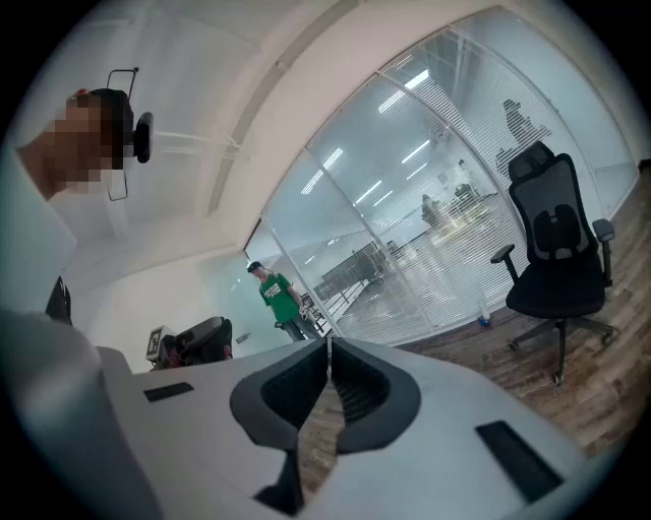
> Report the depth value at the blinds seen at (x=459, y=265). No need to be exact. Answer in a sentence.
Measured from the camera, the blinds seen at (x=459, y=265) are 912 mm away.
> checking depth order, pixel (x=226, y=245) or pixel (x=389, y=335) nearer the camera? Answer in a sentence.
Pixel (x=226, y=245) and pixel (x=389, y=335) differ in depth, and the closer of them is pixel (x=389, y=335).
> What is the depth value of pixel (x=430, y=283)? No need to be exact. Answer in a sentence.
In this image, the depth of pixel (x=430, y=283) is roughly 1051 mm.
